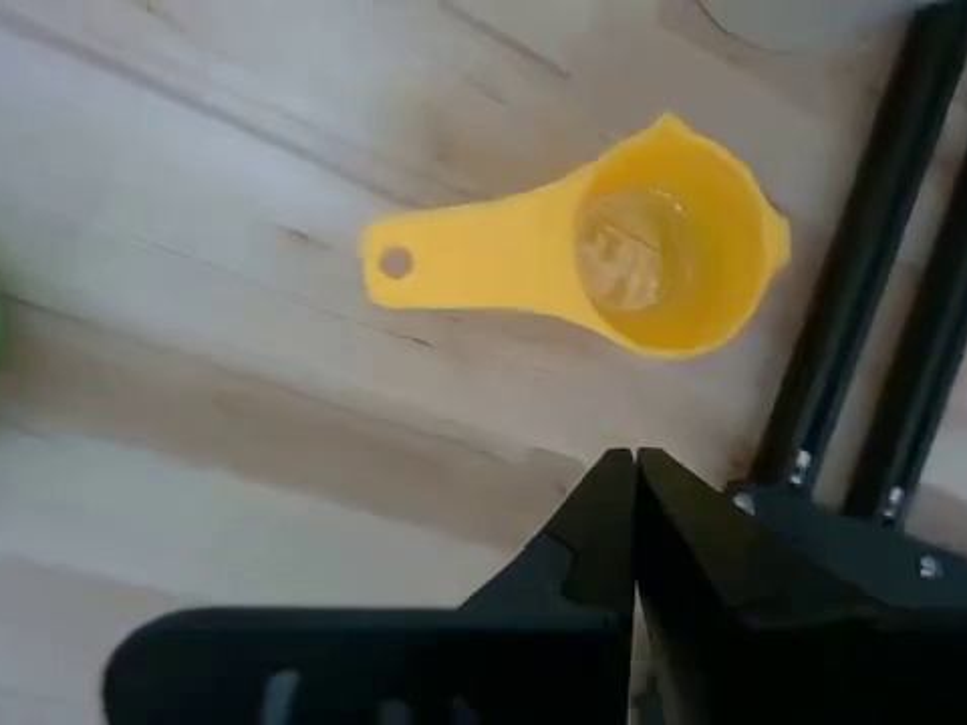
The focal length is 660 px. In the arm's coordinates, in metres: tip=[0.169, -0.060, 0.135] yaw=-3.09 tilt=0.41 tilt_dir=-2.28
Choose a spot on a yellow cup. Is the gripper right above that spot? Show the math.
Yellow cup: at (625, 254)
Where the gripper would land: (490, 383)
Offset right in the picture ≈ 0.055 m
Offset up in the picture ≈ 0.051 m
Picture right, in the arm's axes = (cos(yaw), sin(yaw)) = (cos(-3.09), sin(-3.09)) = (-0.999, -0.052)
Picture up, in the arm's axes = (-sin(yaw), cos(yaw)) = (0.052, -0.999)
Move = offset right × picture right + offset up × picture up = 0.055 × (-0.999, -0.052) + 0.051 × (0.052, -0.999) = (-0.052, -0.054) m
Goal = tip + move = (0.169, -0.060) + (-0.052, -0.054) = (0.117, -0.114) m
Length of the move = √((-0.052)² + (-0.054)²) = 0.075 m
Lined up (within 0.02 m)? 0.075 ≥ 0.02, so no
